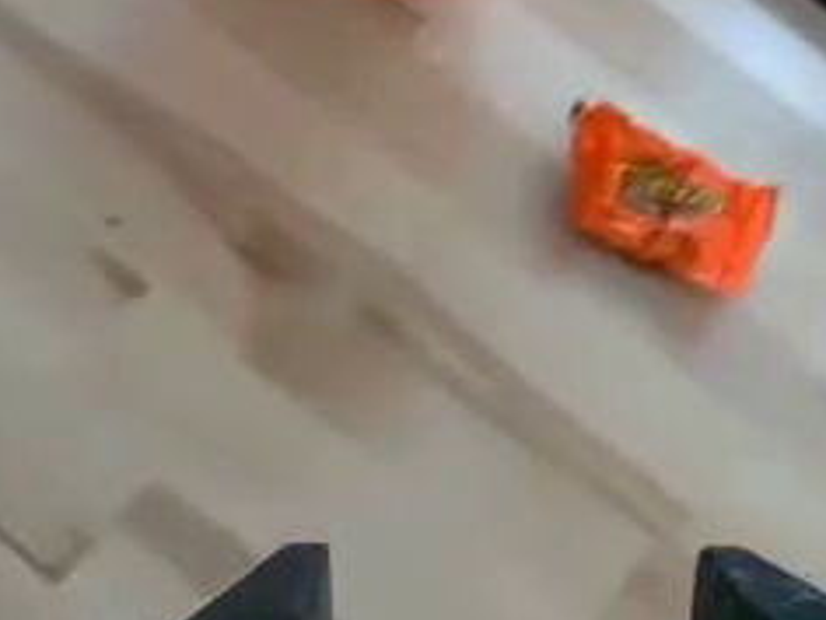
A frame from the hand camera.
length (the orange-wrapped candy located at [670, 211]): 0.069 m
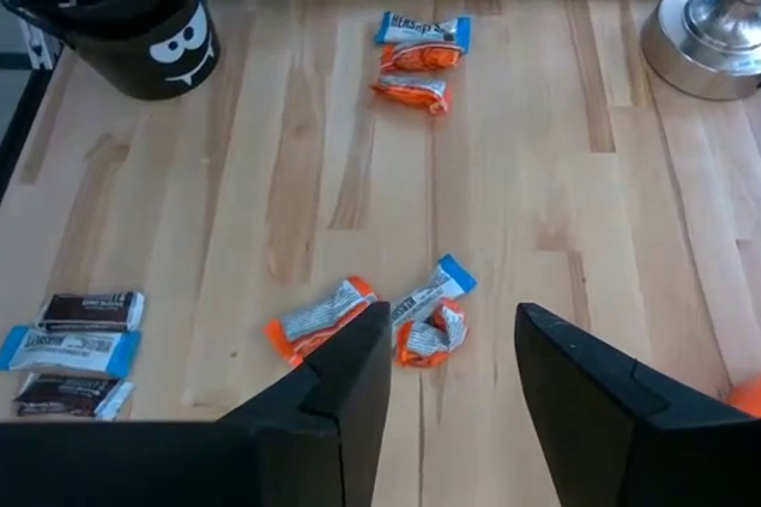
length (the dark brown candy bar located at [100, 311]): 0.076 m
